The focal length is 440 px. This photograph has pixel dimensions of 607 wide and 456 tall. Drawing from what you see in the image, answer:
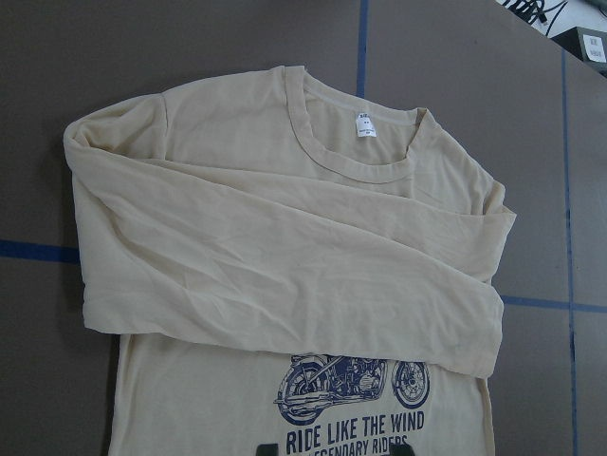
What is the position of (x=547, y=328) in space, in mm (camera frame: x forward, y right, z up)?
(582, 322, -129)

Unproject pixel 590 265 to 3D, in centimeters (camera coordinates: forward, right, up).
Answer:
(66.5, 43.3, -5.3)

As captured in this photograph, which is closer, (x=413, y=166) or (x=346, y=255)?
(x=346, y=255)

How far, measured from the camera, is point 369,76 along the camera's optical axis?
45.1 cm

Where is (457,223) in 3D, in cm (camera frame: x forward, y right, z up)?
(49.9, 17.4, 0.8)

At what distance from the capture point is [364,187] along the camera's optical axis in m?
0.431

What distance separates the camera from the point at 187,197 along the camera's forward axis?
326mm

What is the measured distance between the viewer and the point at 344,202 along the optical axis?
16.19 inches

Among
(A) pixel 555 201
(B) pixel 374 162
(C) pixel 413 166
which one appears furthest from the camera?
(A) pixel 555 201

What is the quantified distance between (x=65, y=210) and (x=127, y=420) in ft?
0.473

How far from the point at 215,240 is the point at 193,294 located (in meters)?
0.045

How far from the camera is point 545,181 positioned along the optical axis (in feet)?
2.032

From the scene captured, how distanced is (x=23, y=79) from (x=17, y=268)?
0.121 meters

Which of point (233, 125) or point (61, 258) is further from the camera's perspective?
point (233, 125)

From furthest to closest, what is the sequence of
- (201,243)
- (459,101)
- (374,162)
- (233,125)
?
(459,101), (374,162), (233,125), (201,243)

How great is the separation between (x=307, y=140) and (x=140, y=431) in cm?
26.5

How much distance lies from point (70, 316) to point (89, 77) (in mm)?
162

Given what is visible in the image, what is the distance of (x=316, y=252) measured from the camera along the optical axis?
0.383 metres

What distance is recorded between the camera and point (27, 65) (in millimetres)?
284

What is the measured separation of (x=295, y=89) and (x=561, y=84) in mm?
502

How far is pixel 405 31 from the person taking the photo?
0.489 m

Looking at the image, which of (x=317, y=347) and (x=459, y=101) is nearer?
(x=317, y=347)

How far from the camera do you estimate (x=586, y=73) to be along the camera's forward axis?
0.731m
